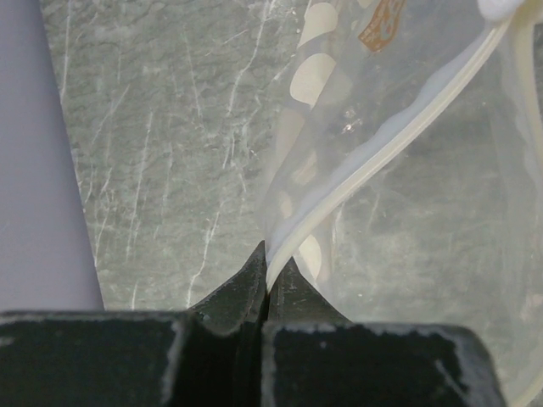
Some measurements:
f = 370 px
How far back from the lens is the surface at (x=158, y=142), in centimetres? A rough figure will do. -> 42 centimetres
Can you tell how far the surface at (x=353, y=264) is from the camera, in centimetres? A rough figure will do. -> 36 centimetres
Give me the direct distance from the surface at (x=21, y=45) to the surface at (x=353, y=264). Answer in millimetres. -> 446 millimetres
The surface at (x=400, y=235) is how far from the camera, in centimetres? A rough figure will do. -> 34 centimetres
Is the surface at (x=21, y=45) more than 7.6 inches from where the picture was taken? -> Yes
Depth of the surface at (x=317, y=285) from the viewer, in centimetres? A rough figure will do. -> 38 centimetres
